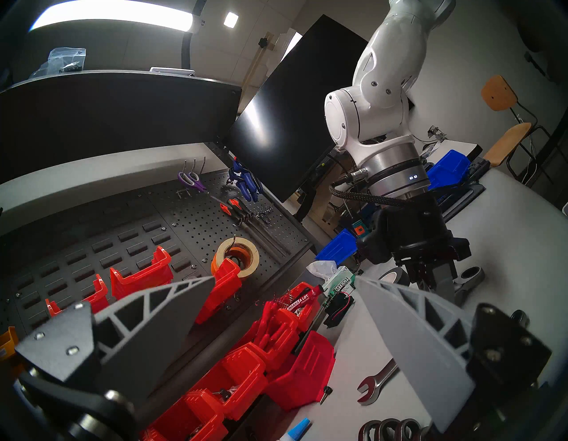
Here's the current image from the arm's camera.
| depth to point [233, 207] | 80 centimeters |
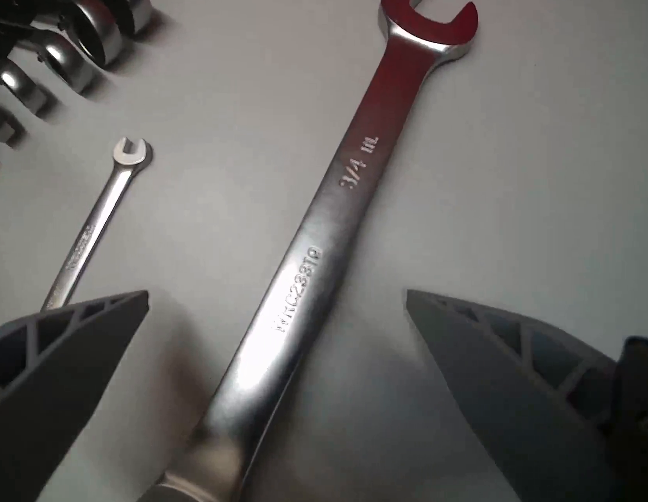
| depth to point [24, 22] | 16 centimeters |
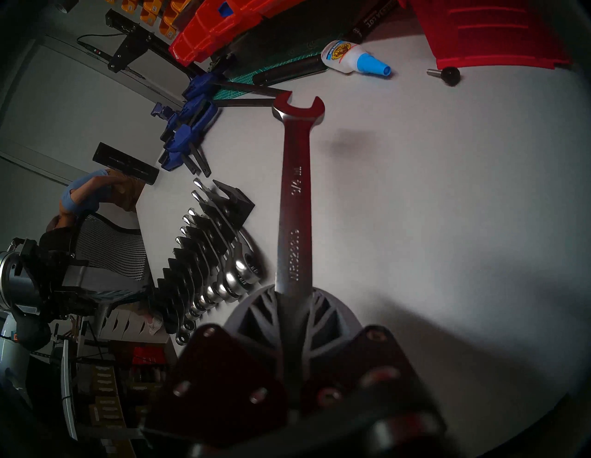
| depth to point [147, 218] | 61 centimeters |
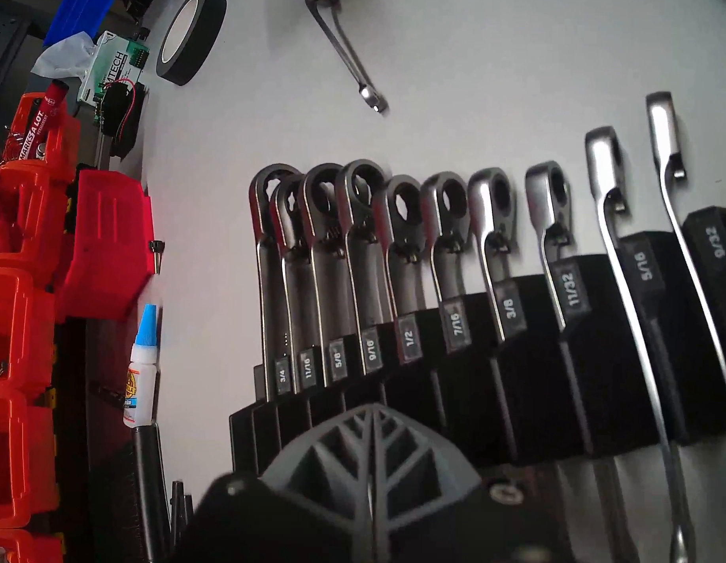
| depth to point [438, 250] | 14 centimeters |
